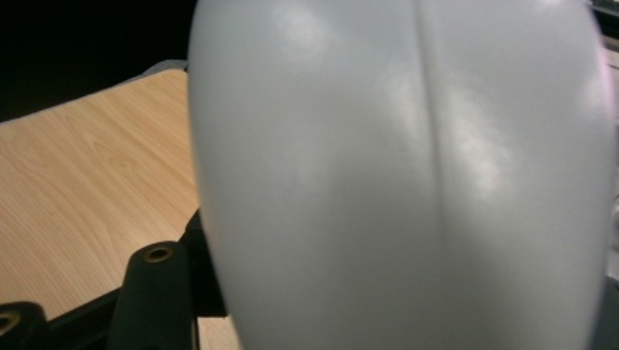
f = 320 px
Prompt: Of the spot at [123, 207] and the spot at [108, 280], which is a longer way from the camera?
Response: spot at [123, 207]

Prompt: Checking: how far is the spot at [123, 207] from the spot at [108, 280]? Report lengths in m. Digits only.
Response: 0.086

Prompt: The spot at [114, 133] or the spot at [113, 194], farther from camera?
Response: spot at [114, 133]

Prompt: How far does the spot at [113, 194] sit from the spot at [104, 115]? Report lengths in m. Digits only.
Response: 0.156

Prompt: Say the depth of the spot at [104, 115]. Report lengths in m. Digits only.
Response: 0.452

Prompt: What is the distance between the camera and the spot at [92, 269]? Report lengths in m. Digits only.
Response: 0.301

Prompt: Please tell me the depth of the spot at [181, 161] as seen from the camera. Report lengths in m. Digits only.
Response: 0.414

